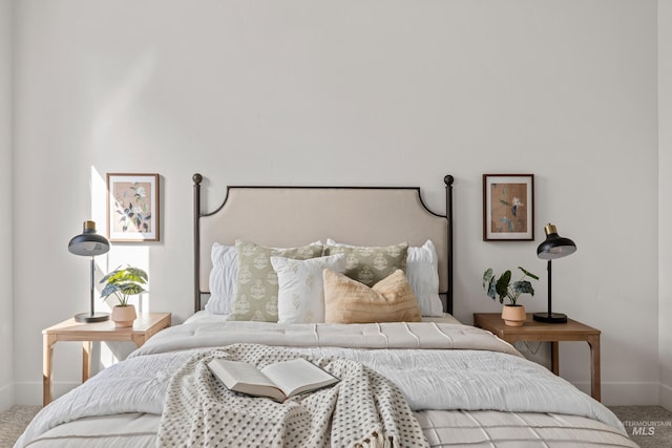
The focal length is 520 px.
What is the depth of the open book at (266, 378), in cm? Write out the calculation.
Endpoints: (220, 381), (336, 378)
Real span ≈ 33.1 cm
Span in the image = sqrt((336 - 220)^2 + (381 - 378)^2) = 116 px
Depth = focal length * real span / span in the image = 520 * 33.1 / 116 = 148.4 cm
